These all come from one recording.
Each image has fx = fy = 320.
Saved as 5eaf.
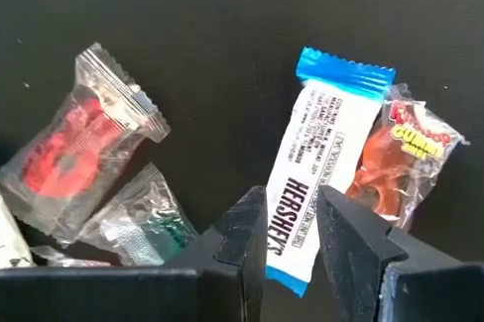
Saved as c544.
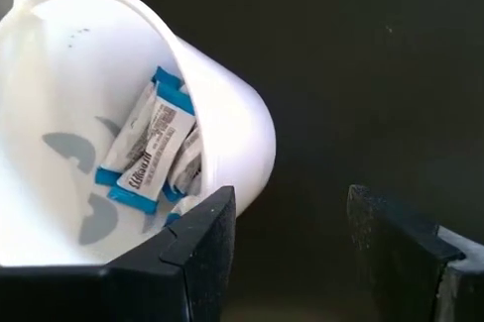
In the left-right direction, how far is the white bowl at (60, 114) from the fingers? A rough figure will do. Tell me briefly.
Roughly 13 cm left.
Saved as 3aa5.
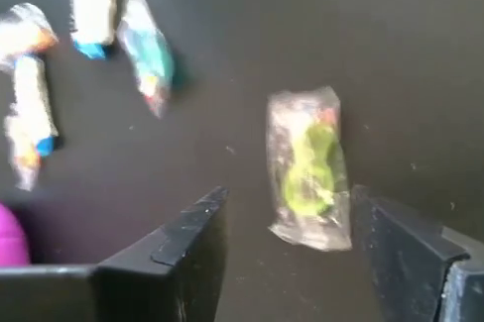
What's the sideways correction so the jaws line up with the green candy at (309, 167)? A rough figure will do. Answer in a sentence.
It comes to 1 cm right.
